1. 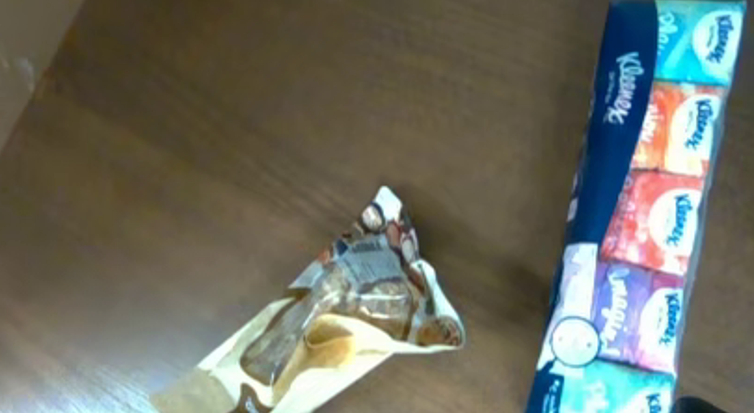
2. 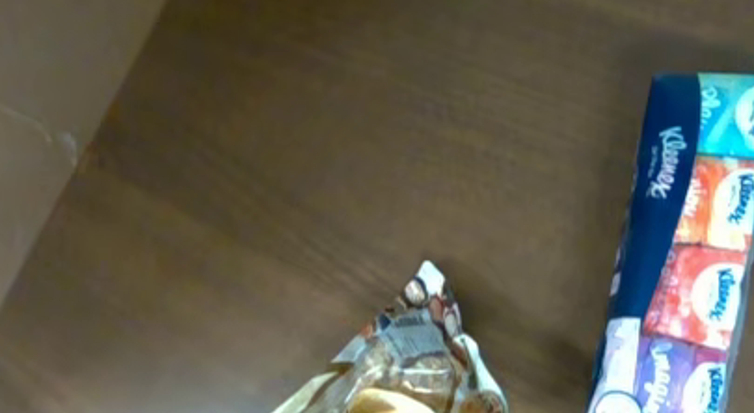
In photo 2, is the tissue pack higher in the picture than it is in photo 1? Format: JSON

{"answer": "no"}

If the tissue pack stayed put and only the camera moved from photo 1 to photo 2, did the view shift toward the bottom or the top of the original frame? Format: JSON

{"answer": "the top"}

